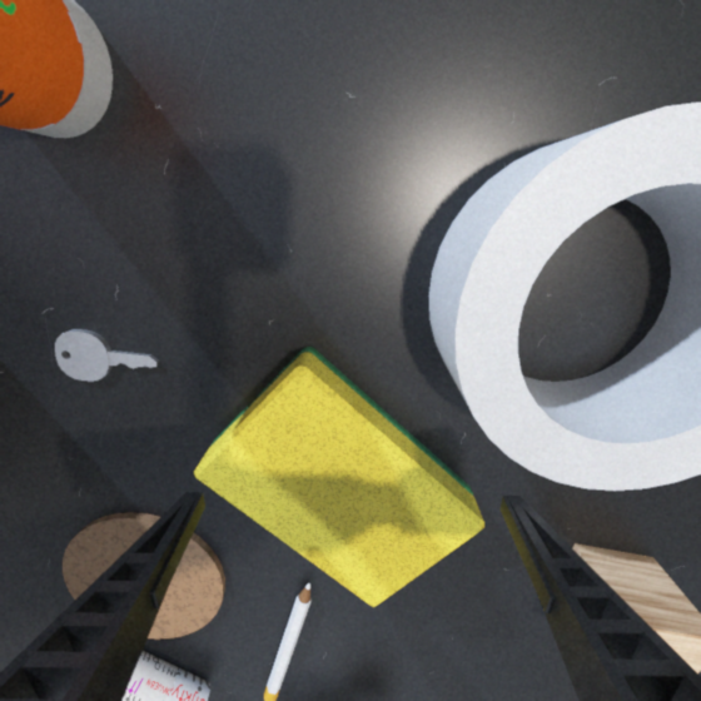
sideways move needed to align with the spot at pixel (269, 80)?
left 2.9 centimetres
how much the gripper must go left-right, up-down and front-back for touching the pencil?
left 3.5 centimetres / down 13.9 centimetres / forward 3.7 centimetres
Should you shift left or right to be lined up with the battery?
left
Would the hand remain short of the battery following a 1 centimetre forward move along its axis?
yes
